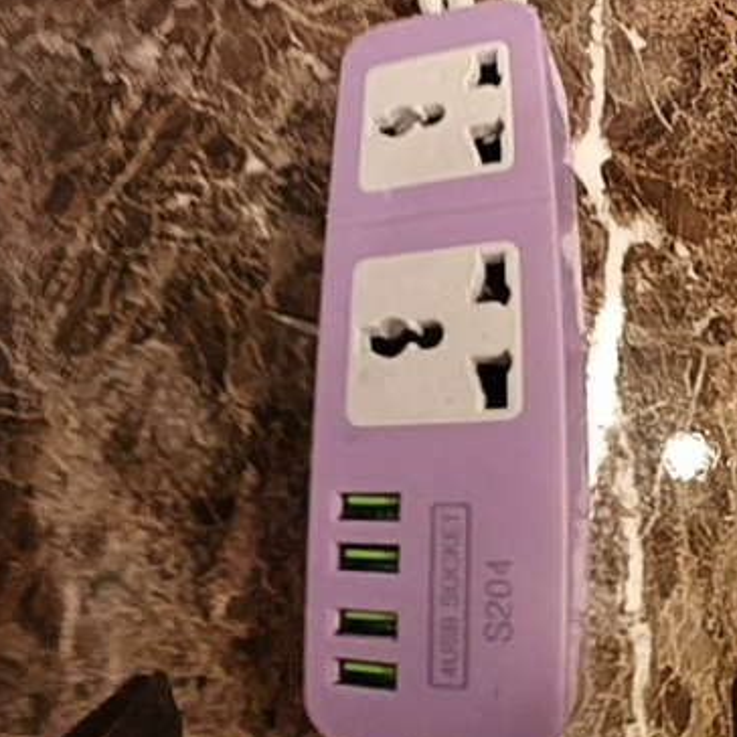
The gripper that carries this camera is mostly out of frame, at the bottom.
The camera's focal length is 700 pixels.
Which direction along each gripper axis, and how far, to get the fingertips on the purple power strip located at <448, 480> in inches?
0.1 inches right, 0.6 inches up, 1.5 inches forward.

